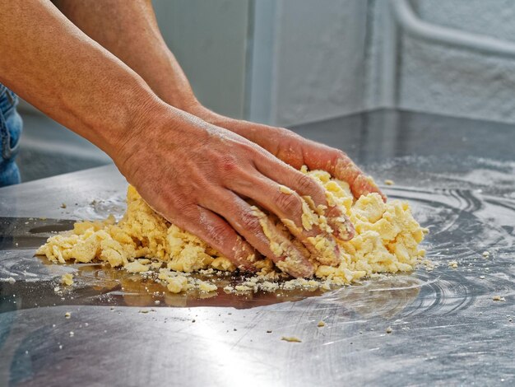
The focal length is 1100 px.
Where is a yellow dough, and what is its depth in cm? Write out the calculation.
Position in the image: (191, 253)
Opposite edges: (36, 253), (424, 233)
Size in pixels = sqrt((424 - 36)**2 + (253 - 233)**2) = 389 px
Actual size ~ 31.0 cm
Depth = focal length * actual size / size in pixels = 1100 * 31.0 / 389 = 87.7 cm
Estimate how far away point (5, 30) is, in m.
0.831
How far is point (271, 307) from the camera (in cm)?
78.1
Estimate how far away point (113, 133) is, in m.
0.851
